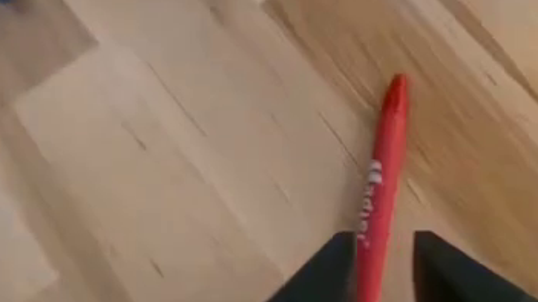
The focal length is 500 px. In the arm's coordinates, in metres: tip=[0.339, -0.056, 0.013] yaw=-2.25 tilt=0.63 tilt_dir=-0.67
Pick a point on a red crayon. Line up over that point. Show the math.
Red crayon: pixel (374, 227)
Going straight down, the gripper lands at: (382, 260)
Error right in the image ~ -0.001 m
Error up in the image ~ 0.008 m
Image right, in the arm's axes = (cos(yaw), sin(yaw)) = (cos(-2.25), sin(-2.25)) = (-0.628, -0.778)
Image up, in the arm's axes = (-sin(yaw), cos(yaw)) = (0.778, -0.628)
Move = error right * image right + error up * image up = -0.001 * (-0.628, -0.778) + 0.008 * (0.778, -0.628) = (0.007, -0.004) m
Goal = tip + move = (0.339, -0.056) + (0.007, -0.004) = (0.346, -0.060) m
Length of the move = sqrt(0.007**2 + (-0.004)**2) = 0.008 m
Lined up before moving (within 0.02 m)? 0.008 < 0.02, so yes
